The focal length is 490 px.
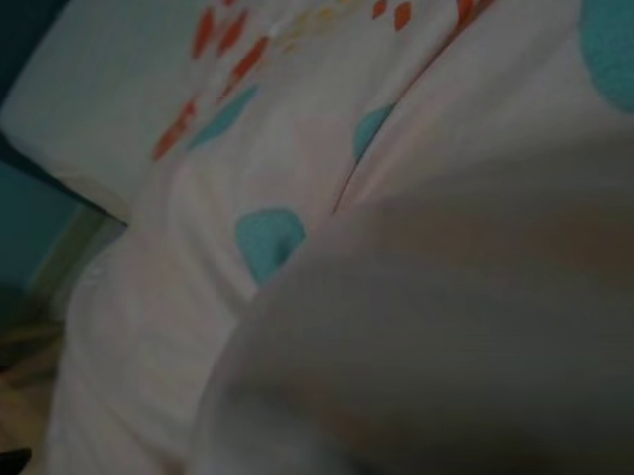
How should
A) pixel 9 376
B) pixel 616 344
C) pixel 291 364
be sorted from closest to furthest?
1. pixel 616 344
2. pixel 291 364
3. pixel 9 376

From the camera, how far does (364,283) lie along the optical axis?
0.086 metres

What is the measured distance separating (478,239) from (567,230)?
0.49 inches

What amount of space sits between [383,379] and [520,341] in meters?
0.020

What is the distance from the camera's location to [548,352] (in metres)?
0.066

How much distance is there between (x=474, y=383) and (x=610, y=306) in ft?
0.065

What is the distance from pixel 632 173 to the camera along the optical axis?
0.229ft

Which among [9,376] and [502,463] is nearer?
[502,463]

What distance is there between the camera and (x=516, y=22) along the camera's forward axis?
0.090 meters

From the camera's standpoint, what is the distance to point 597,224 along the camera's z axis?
0.069 m

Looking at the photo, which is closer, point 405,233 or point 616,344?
point 616,344

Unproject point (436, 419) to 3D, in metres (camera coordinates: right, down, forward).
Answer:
(0.016, 0.025, 0.067)

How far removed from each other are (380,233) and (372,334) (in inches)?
0.77

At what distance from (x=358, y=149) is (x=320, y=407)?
56 mm

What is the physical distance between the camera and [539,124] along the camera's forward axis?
0.267 feet

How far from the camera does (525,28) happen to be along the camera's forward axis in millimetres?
88

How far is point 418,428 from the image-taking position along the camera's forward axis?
0.068 meters

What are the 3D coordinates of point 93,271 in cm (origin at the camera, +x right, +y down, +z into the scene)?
(-8.5, 1.3, 18.1)

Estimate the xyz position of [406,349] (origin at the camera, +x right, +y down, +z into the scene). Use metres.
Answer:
(0.014, 0.017, 0.075)

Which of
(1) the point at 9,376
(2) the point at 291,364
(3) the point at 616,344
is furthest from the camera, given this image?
(1) the point at 9,376

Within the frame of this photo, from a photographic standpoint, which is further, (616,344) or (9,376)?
(9,376)

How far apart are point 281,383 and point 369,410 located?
0.74 inches

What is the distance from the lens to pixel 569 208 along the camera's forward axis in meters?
0.072
